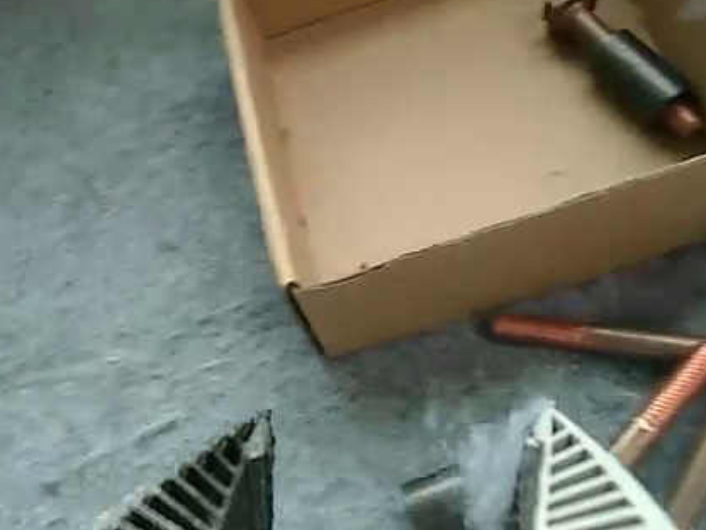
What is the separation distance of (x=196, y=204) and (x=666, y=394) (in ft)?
0.58

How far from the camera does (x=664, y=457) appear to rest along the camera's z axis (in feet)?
0.71

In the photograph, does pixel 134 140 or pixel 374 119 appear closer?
pixel 374 119

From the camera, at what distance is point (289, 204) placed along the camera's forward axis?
0.846 ft

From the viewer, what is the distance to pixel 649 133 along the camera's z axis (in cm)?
26.8

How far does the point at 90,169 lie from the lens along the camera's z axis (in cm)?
31.6

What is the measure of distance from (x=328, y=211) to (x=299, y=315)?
6.5 cm

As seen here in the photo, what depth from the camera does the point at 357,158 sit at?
0.942ft

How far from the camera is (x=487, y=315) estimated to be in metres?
0.25

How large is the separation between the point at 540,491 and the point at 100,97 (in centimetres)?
28.8

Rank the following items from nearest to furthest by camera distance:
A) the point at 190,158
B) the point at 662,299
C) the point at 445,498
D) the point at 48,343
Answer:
the point at 445,498, the point at 662,299, the point at 48,343, the point at 190,158

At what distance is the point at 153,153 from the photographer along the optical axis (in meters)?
0.31

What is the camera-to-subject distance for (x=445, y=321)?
25.0 centimetres

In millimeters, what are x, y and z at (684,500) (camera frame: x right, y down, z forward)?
(84, 60, 197)

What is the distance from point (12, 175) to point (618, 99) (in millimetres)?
243

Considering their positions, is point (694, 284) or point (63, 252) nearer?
point (694, 284)

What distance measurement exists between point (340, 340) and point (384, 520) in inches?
2.23

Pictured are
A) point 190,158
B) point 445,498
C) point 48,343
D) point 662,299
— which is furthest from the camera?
point 190,158

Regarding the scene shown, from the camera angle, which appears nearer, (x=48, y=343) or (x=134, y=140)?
(x=48, y=343)

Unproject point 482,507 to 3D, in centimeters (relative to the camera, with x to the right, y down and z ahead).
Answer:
(3.7, 6.9, 21.9)

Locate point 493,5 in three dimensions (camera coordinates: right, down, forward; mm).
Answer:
(54, -101, 311)

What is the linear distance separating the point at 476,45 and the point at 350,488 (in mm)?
175

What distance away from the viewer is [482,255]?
8.62 inches
